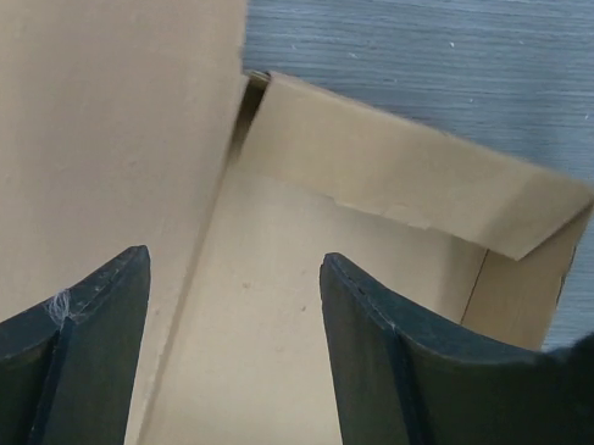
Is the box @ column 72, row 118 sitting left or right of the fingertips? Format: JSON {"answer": "left"}
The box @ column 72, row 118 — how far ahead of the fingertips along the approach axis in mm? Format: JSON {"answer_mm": 117}
